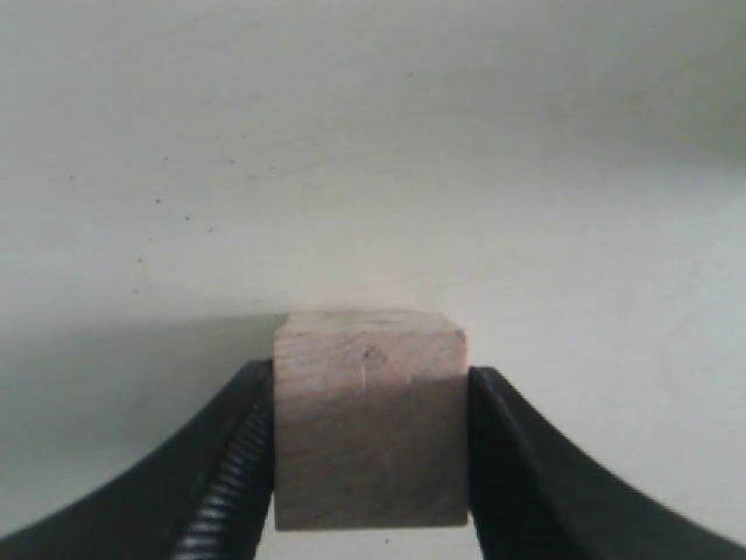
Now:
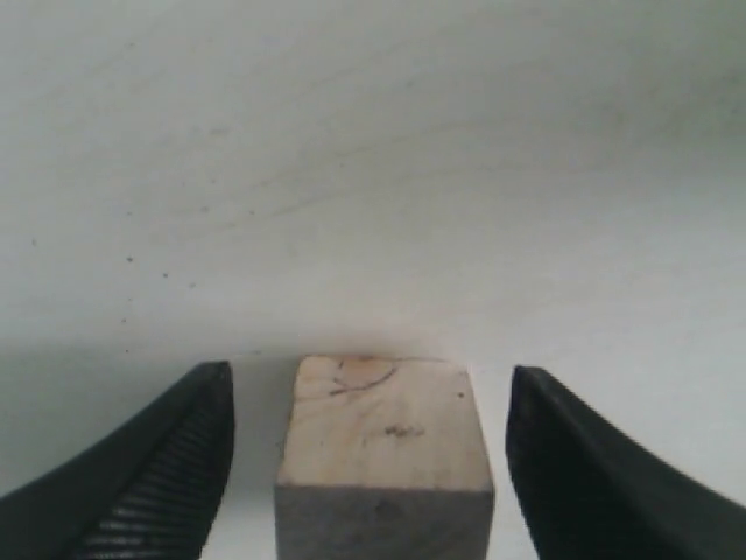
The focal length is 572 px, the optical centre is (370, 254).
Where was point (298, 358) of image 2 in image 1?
[291, 312]
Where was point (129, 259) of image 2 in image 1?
[158, 201]
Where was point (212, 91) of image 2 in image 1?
[254, 64]
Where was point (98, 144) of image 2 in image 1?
[151, 97]
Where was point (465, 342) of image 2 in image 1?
[443, 302]
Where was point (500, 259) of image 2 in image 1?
[474, 226]
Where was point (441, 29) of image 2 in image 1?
[434, 37]
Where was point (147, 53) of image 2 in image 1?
[207, 28]
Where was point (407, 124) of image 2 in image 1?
[405, 105]
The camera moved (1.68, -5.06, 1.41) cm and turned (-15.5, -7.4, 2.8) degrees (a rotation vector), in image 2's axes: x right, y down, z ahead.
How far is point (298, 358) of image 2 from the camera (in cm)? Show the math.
Same point in image 1: (291, 312)
Lens distortion: small
With the camera's turn undone = (291, 312) rotated by (15.5, 7.4, -2.8) degrees = (365, 158)
Disparity in y = 158 - 358 = -200 px
Pixels from centre = 158 - 254 = -96 px
Depth = (focal length · move down - pixels from centre · move ahead) / disparity = (572 · (-5.06) - (-96) · 1.41) / (-200) = (-2894.32 - (-135.36)) / (-200) = -2758.96 / (-200) = 13.8 cm
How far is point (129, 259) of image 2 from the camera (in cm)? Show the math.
Same point in image 1: (158, 201)
Lens distortion: small
With the camera's turn undone = (158, 201) rotated by (15.5, 7.4, -2.8) degrees = (223, 51)
Disparity in y = 51 - 259 = -208 px
Pixels from centre = 51 - 254 = -203 px
Depth = (focal length · move down - pixels from centre · move ahead) / disparity = (572 · (-5.06) - (-203) · 1.41) / (-208) = (-2894.32 - (-286.23)) / (-208) = -2608.09 / (-208) = 12.5 cm
